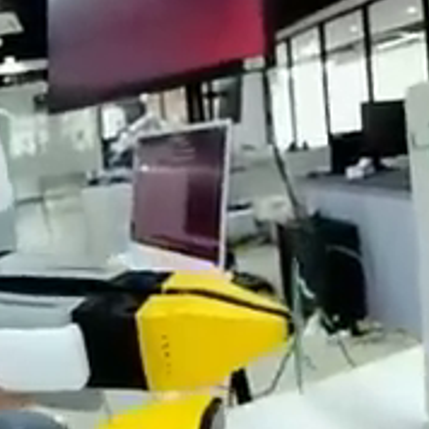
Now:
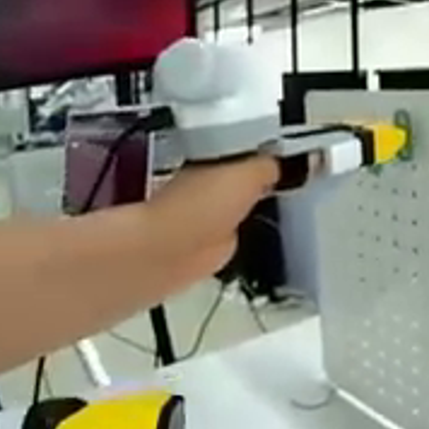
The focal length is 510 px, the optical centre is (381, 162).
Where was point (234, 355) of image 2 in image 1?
[318, 393]
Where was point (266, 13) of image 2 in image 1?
[339, 47]
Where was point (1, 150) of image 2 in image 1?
[74, 186]
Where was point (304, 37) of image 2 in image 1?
[380, 68]
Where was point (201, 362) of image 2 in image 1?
[280, 400]
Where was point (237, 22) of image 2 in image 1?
[310, 58]
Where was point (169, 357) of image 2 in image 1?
[245, 394]
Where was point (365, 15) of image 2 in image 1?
out of view
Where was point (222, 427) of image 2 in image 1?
out of view
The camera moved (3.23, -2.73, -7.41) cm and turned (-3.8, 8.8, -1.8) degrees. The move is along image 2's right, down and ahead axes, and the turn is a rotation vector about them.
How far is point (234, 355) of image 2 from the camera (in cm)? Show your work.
In image 1: (318, 393)
Lens distortion: too large to triangulate
Estimated depth ≈ 68.4 cm
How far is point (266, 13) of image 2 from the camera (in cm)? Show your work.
In image 1: (339, 47)
Lens distortion: too large to triangulate
Estimated depth ≈ 538.7 cm
